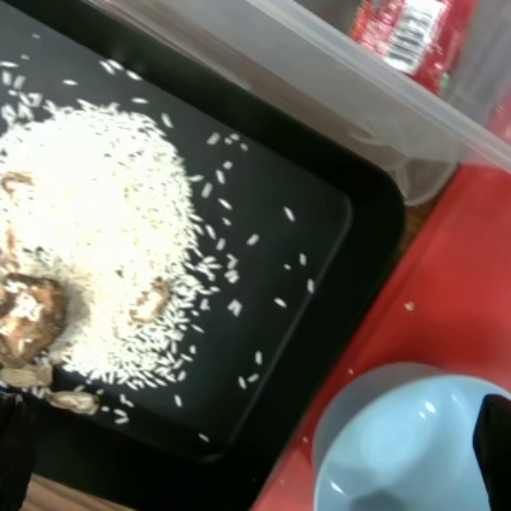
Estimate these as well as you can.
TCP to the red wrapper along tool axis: 7 inches
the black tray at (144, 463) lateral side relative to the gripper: left
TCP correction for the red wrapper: right by 3 inches / up by 3 inches
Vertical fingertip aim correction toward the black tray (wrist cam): down
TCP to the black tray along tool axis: 4 inches
